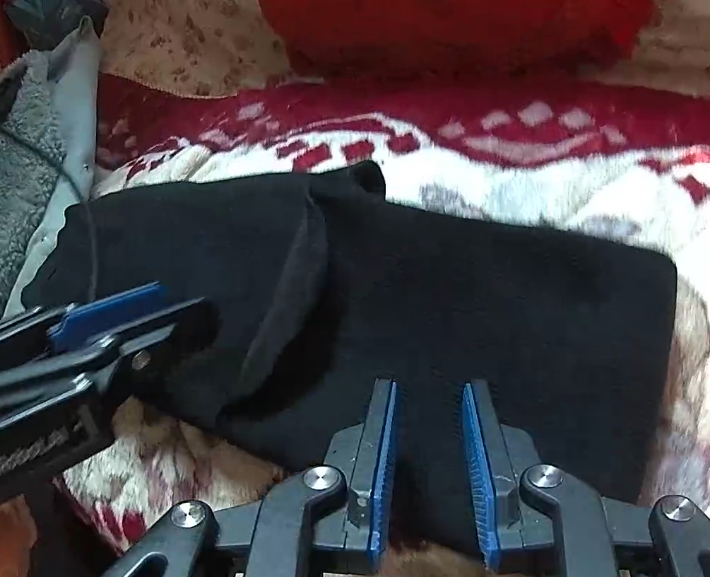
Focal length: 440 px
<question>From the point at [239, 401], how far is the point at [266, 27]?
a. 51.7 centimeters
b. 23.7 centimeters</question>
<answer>a</answer>
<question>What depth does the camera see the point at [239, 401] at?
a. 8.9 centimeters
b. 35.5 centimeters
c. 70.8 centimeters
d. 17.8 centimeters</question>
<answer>d</answer>
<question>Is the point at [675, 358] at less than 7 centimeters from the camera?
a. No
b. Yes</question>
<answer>a</answer>
